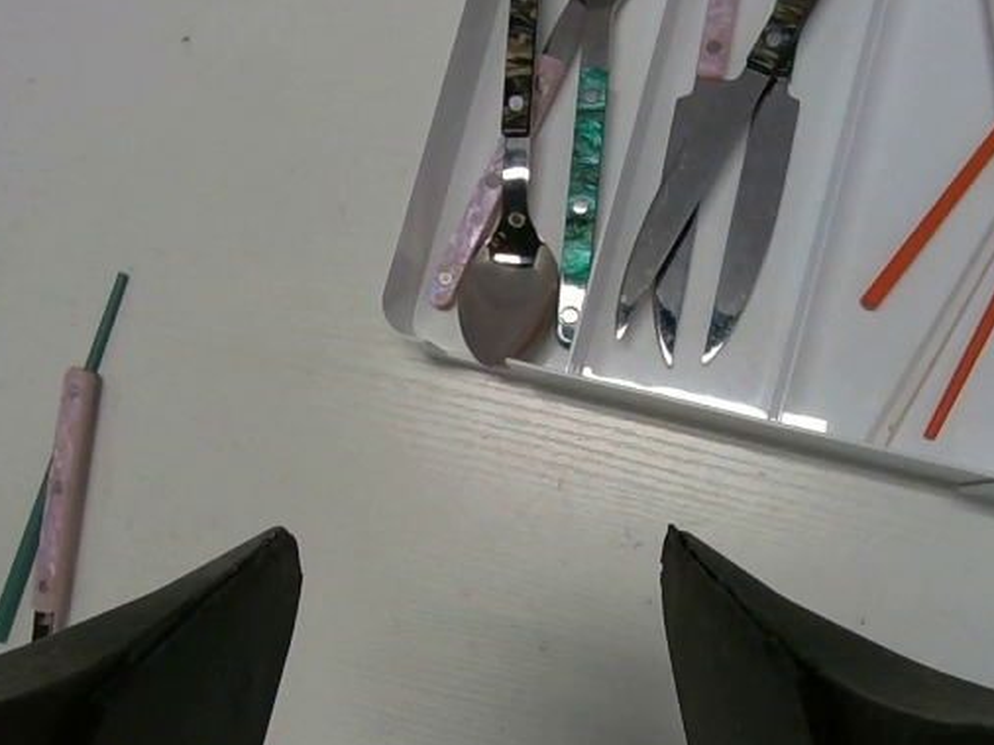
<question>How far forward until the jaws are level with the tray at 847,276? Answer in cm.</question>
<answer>About 16.9cm.</answer>
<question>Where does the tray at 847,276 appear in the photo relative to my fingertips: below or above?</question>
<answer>Above.</answer>
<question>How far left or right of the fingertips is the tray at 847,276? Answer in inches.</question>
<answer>5.5in to the right.</answer>
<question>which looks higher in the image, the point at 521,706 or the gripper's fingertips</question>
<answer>The gripper's fingertips.</answer>
